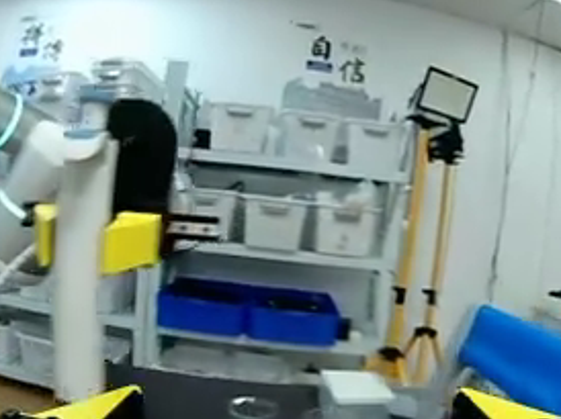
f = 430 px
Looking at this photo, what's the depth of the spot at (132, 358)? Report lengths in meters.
2.05
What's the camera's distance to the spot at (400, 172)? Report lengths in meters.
2.08
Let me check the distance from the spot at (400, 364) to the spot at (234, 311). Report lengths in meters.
0.80
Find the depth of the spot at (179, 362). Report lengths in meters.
2.12
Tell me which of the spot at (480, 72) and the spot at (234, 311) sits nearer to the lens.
spot at (234, 311)
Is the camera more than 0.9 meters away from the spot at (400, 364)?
Yes
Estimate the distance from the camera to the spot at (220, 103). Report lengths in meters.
1.96
